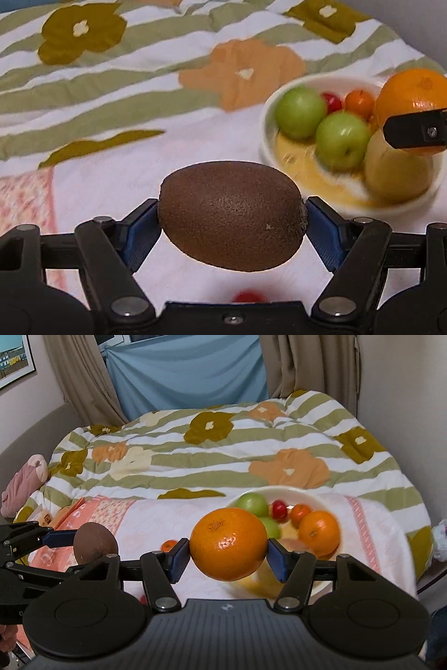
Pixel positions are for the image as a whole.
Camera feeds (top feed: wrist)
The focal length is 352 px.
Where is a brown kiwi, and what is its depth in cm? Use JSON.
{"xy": [233, 215], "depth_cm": 12.8}
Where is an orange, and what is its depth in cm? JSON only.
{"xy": [419, 93], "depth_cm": 17.7}
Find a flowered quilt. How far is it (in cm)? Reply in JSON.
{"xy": [75, 62], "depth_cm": 79.1}
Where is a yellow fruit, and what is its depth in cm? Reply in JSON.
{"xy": [398, 171], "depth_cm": 26.8}
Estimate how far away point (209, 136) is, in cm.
38.1
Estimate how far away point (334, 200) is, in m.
0.309
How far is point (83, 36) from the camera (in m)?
0.835
